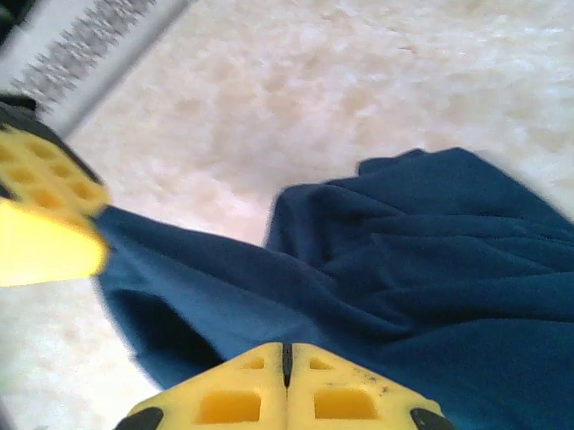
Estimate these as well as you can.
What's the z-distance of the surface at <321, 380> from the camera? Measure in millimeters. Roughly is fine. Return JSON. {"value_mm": 72}
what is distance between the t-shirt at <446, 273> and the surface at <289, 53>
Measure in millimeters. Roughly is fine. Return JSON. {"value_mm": 409}
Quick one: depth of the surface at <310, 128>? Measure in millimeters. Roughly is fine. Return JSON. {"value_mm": 468}
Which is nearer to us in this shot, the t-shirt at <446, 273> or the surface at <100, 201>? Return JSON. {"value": "surface at <100, 201>"}
